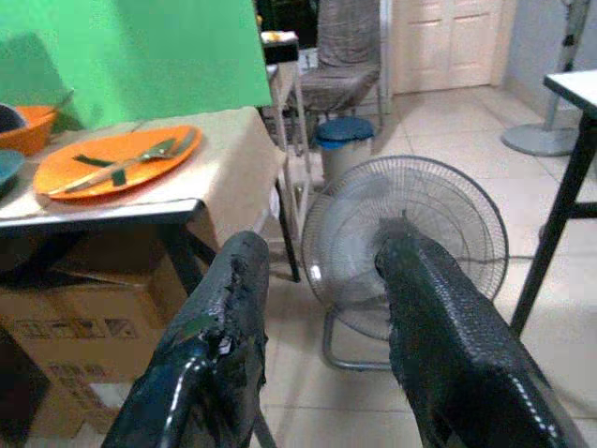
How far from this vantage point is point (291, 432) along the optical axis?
0.848 m

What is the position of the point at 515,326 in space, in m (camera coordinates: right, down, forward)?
(0.463, 0.219, 0.811)

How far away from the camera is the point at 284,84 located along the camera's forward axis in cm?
106.2

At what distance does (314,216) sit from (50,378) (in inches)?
25.29

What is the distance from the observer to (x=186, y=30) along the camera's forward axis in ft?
2.004

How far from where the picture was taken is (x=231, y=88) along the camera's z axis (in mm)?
657

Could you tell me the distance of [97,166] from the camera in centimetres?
52.0

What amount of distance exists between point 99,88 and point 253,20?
310 mm

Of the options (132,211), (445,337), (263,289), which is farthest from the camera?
(132,211)

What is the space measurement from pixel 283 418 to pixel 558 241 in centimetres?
67.3

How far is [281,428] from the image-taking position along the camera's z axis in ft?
2.810

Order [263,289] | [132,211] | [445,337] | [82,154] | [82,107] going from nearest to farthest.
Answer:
[445,337] < [263,289] < [132,211] < [82,154] < [82,107]

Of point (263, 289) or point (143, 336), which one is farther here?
point (143, 336)

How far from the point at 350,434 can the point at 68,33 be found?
936mm

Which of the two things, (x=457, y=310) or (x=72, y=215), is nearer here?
(x=457, y=310)

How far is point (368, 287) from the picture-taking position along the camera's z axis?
872 millimetres

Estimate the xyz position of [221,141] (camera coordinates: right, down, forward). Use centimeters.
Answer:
(-11.2, -12.1, 55.5)

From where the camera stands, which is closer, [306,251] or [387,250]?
[387,250]

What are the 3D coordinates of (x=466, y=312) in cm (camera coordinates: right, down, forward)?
(2.8, 1.5, 6.4)

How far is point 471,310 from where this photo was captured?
64 mm

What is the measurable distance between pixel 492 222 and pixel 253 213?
47.9 cm

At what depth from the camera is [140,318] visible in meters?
0.647

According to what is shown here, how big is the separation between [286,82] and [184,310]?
3.657 ft
